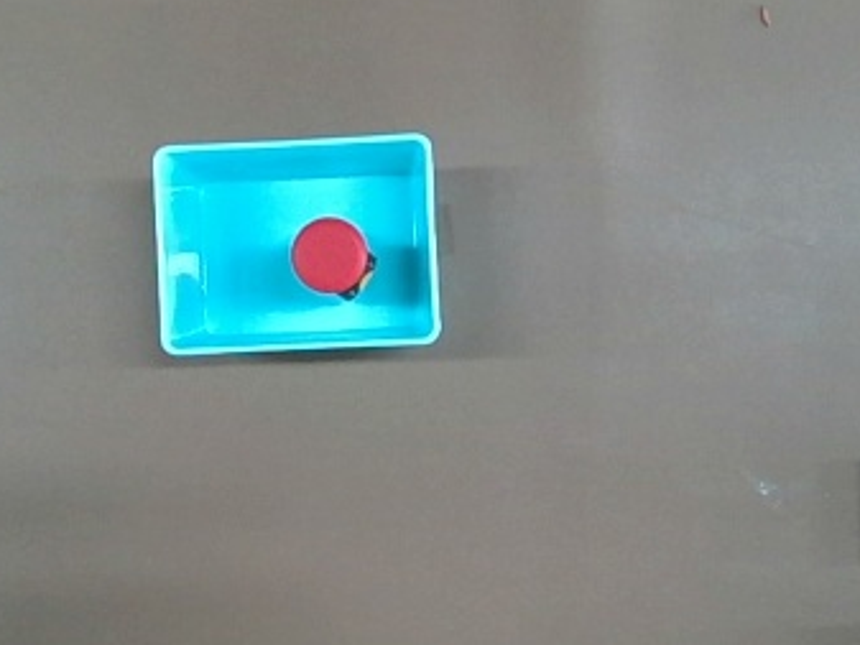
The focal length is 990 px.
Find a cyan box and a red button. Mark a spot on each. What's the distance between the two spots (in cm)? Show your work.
Cyan box: at (220, 251), depth ≈ 57.8 cm
Red button: at (330, 256), depth ≈ 49.9 cm
Offset in the image plane ≈ 6.9 cm
Depth offset = 57.8 − 49.9 = 7.9 cm
Total distance = √(offset in the image plane² + depth offset²) = √(6.9² + 7.9²) = 10.5 cm
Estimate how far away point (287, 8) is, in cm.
57.8
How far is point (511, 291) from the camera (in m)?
0.575
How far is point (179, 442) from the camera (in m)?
0.579
